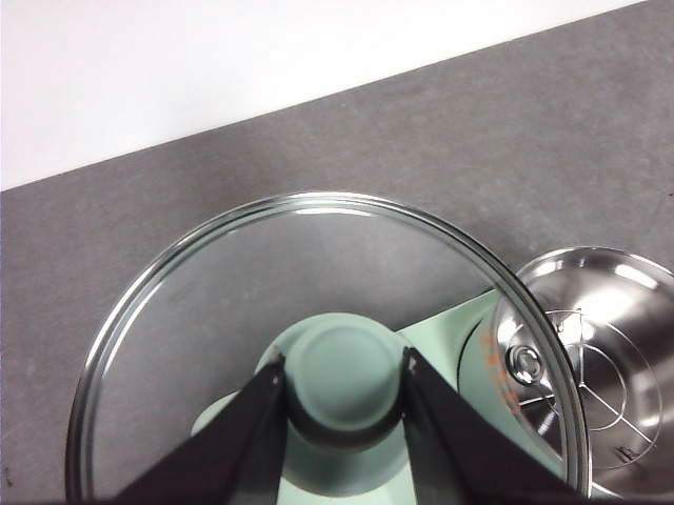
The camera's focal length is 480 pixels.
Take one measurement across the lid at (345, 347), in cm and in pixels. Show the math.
True span ~ 15.1 cm
Opposite edges: (93, 347), (562, 347)
Span in the image = 562 - 93 = 469 px
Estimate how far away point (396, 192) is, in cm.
51.3
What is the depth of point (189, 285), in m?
0.45
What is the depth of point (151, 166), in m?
0.51
